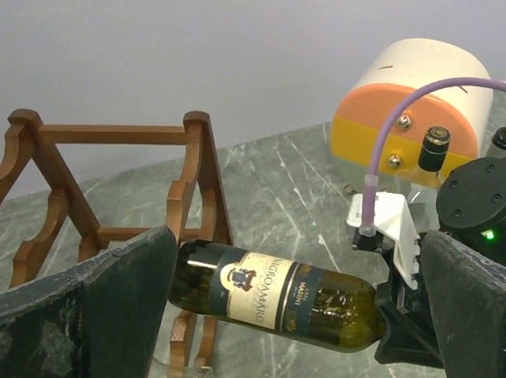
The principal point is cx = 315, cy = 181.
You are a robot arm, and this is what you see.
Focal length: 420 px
- What is the vector from the point where the gripper's fingertips close together to the bottle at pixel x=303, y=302? Camera axes: x right, y down, z forward. Unit: m.
= (-0.005, 0.091, 0.225)
